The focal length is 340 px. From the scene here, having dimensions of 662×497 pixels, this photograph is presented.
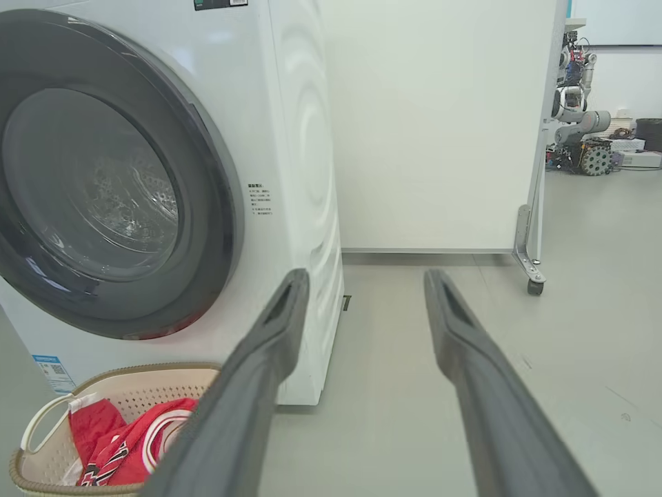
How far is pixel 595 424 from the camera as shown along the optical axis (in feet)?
1.673

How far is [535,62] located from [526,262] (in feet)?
1.838

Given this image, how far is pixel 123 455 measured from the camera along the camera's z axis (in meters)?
0.496

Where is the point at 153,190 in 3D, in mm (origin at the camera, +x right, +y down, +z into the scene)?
(-277, -90, 546)

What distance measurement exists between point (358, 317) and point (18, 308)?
731 mm

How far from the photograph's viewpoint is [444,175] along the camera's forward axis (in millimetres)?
1037

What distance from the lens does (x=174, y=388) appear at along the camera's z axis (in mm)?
614

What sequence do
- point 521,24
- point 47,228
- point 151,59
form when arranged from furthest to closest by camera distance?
point 521,24
point 47,228
point 151,59

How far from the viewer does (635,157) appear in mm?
2161

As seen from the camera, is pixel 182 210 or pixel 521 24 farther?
pixel 521 24

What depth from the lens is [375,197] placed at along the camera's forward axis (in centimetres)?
109.4

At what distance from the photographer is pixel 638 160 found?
7.080 feet

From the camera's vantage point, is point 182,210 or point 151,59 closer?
point 151,59

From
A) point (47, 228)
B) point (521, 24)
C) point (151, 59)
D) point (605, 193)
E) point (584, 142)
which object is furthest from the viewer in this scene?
point (584, 142)

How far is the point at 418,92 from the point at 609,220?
1.049 meters

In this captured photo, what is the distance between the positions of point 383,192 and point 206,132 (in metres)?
0.722

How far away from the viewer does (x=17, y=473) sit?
1.414 feet

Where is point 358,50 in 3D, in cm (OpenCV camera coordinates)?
(7.7, -54.7, 96.9)

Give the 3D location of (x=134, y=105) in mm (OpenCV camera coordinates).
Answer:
(-247, -178, 446)

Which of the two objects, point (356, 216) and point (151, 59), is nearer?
point (151, 59)

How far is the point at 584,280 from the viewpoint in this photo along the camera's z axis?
942mm

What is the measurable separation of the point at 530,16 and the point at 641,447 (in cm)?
101.5

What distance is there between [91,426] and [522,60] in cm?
128.7
